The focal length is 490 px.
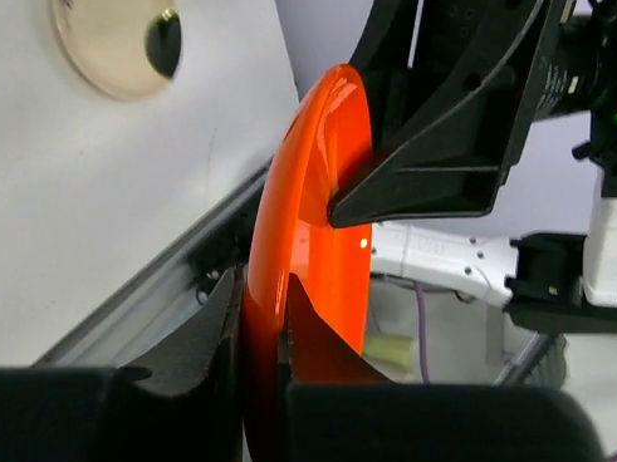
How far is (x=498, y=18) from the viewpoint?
192mm

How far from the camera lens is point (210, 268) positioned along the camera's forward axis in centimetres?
59.8

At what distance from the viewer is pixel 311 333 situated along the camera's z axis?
0.096 meters

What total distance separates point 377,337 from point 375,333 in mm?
27

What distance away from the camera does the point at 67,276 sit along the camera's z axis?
43.7 cm

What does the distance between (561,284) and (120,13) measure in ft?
1.671

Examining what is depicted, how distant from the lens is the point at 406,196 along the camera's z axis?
0.218 m

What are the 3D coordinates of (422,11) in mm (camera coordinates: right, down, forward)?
(57, -109, 244)

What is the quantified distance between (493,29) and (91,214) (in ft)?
1.275

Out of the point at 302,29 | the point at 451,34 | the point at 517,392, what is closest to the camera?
the point at 517,392

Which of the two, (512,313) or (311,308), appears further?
(512,313)

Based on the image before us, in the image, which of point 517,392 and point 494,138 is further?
point 494,138

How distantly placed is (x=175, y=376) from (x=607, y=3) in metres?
0.268

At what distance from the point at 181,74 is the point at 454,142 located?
0.420m

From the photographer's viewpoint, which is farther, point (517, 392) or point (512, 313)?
point (512, 313)

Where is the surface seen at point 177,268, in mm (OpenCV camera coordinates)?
(-150, 42, 558)

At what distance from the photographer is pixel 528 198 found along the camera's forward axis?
788 mm

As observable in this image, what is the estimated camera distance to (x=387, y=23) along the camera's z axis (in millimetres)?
232

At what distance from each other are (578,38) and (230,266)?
468 mm

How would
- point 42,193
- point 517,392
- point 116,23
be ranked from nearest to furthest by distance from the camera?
point 517,392
point 42,193
point 116,23

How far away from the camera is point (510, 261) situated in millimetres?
523

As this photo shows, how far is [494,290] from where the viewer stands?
1.681 feet

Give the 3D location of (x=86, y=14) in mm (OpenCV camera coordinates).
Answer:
(-203, -198, 434)
